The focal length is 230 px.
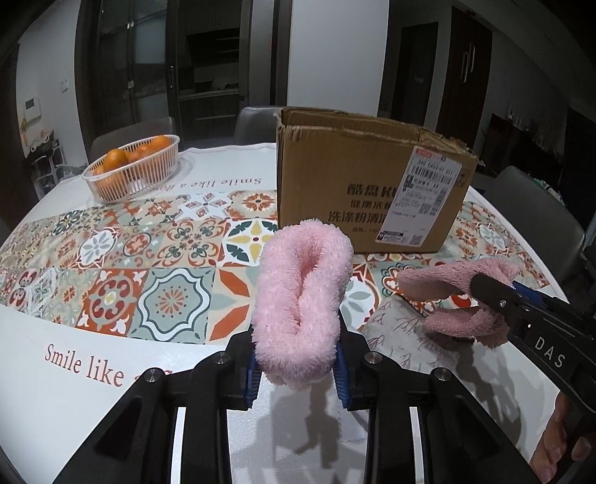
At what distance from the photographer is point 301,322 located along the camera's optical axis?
0.09 metres

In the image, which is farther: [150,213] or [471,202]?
[471,202]

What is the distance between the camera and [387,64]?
8.359 feet

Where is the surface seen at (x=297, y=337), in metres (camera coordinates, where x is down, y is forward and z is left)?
(0.036, 0.083, 0.000)

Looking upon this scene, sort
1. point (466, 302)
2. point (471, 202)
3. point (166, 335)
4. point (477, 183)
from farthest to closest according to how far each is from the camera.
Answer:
1. point (477, 183)
2. point (471, 202)
3. point (466, 302)
4. point (166, 335)

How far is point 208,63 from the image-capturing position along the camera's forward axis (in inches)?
98.77

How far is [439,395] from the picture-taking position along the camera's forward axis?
5.1cm

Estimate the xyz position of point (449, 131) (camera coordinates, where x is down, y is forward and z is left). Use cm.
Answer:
(-127.0, 201.1, -169.1)

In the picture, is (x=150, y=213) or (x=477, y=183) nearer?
(x=150, y=213)

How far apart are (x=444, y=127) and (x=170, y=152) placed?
2680 mm

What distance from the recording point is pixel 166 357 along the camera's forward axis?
16.8cm

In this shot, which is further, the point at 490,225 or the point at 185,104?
the point at 185,104

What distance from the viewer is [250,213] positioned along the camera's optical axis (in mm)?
346

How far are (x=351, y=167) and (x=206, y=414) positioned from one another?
21.3cm

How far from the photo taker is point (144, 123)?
1.896 feet

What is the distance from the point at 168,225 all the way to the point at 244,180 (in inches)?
6.93

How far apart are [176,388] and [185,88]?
3.93 m

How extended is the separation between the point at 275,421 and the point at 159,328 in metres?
0.14

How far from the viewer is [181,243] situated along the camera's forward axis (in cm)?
28.7

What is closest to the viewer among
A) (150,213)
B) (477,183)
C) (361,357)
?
(361,357)

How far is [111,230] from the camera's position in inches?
11.93

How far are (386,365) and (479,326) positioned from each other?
4.73 inches

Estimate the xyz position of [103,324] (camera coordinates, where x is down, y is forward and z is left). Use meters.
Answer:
(0.086, 0.179, 0.214)
